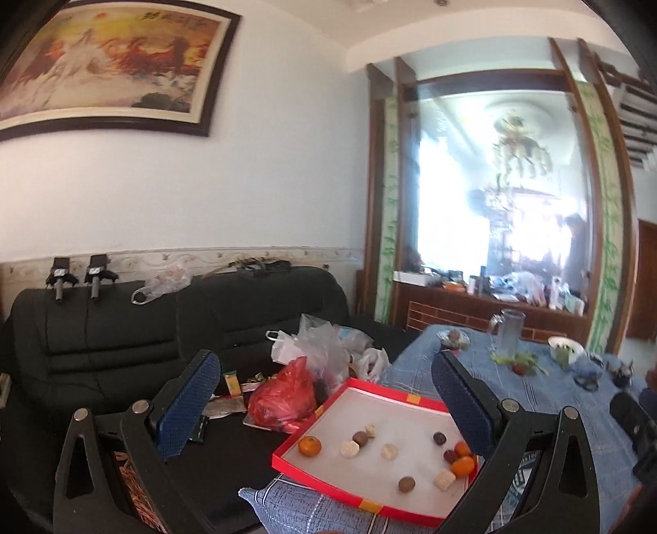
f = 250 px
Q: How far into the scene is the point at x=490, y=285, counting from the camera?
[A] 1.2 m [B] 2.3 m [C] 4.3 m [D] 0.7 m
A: A
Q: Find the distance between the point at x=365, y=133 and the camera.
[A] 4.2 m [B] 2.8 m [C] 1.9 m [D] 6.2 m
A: C
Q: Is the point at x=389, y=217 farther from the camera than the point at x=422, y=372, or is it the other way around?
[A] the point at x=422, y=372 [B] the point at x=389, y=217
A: B
